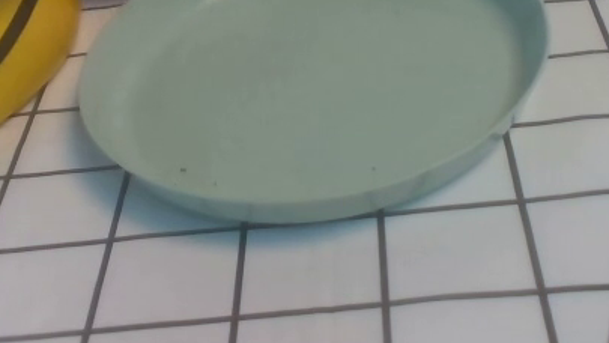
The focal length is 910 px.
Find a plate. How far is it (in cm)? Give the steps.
Position in the image: (307, 75)
Endpoints: (83, 115), (547, 33)
Apparent size = √((547 − 83)² + (115 − 33)²) = 471 px
True size ≈ 19.1 cm
Distance = focal length × true size ÷ apparent size = 910 × 19.1 ÷ 471 = 36.9 cm
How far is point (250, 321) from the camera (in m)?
0.304
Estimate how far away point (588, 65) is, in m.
0.383
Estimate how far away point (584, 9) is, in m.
0.412
